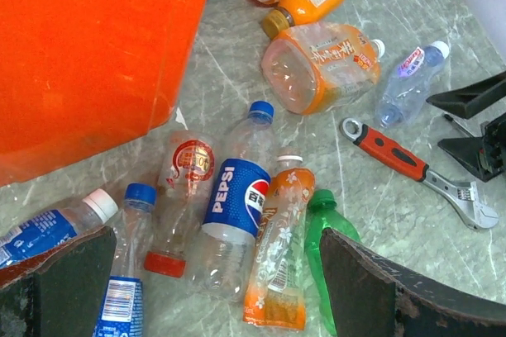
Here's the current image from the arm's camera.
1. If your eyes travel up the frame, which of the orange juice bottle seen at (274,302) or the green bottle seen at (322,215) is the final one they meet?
the green bottle
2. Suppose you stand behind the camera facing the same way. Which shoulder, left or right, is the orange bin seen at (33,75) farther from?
right
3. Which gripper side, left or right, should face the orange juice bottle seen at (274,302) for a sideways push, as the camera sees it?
right
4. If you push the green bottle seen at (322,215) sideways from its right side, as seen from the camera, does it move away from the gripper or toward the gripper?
toward the gripper
